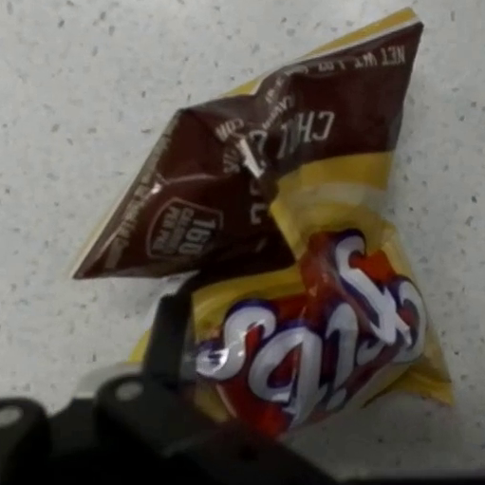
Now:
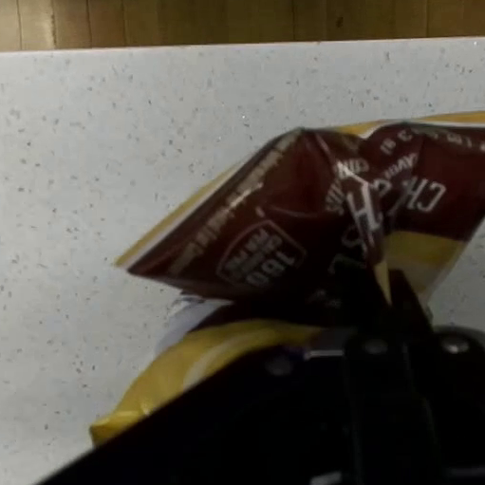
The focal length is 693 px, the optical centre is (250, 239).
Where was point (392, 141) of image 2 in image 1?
moved
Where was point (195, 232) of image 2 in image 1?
moved
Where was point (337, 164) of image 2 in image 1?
moved
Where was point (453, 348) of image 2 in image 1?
on the gripper
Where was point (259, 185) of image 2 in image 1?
moved
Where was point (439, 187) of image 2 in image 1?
moved
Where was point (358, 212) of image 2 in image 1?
moved
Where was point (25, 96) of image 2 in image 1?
out of view
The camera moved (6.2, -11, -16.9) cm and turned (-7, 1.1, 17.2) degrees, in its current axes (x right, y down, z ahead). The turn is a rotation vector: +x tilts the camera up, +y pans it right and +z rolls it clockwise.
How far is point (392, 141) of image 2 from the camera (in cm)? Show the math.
Match in image 1: it moved, so can't triangulate
Depth by eye ≈ 16.0 cm
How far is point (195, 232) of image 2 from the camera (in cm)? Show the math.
Match in image 1: it moved, so can't triangulate
Depth by eye ≈ 15.7 cm
